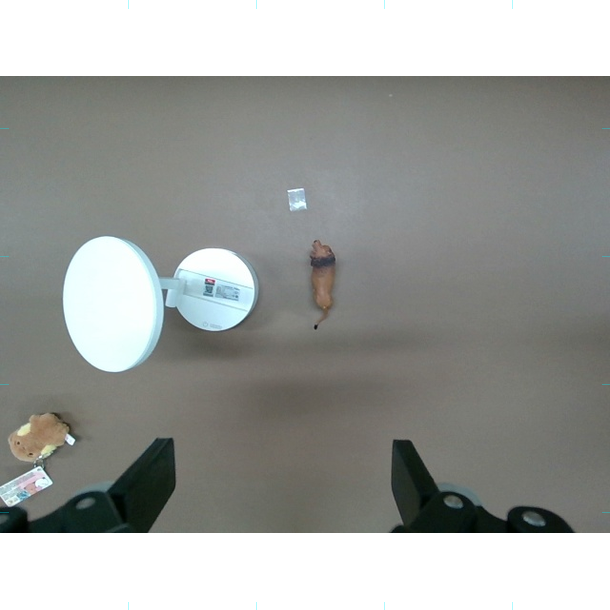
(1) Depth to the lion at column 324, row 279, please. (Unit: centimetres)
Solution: 49.7 centimeters
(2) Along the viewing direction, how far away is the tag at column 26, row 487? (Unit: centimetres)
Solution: 59.3 centimeters
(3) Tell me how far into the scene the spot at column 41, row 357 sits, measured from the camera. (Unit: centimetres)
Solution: 57.3 centimeters
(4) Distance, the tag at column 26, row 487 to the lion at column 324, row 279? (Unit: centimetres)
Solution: 58.6 centimeters
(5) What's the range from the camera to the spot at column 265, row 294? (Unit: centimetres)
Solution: 55.4 centimeters
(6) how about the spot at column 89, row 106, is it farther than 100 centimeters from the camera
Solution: No
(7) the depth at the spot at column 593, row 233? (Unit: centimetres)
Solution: 53.2 centimeters
